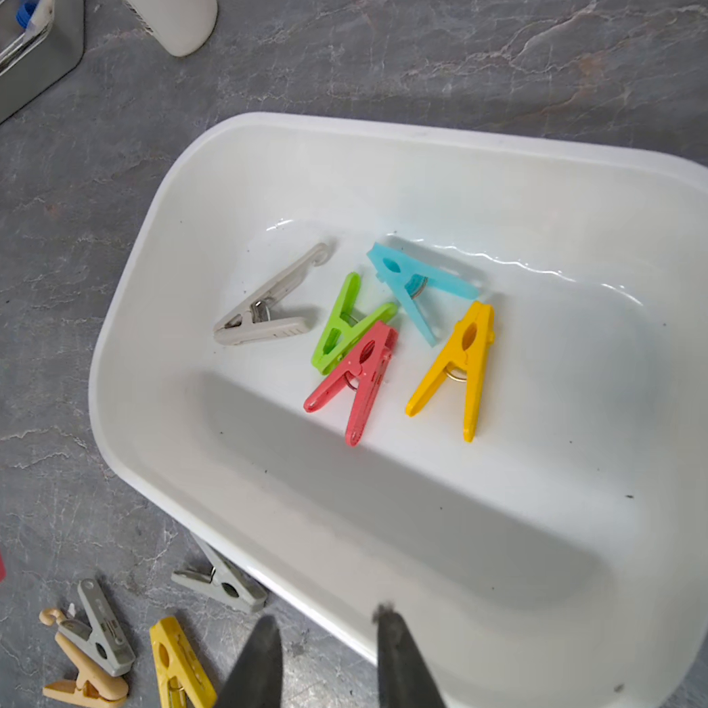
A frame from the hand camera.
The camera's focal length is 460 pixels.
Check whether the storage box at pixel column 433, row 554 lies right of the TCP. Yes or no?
yes

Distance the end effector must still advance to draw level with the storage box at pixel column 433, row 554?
0.083 meters

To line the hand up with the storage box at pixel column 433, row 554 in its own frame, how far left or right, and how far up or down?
right by 0.048 meters, then down by 0.060 meters

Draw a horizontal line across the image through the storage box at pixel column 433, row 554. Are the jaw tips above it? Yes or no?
no

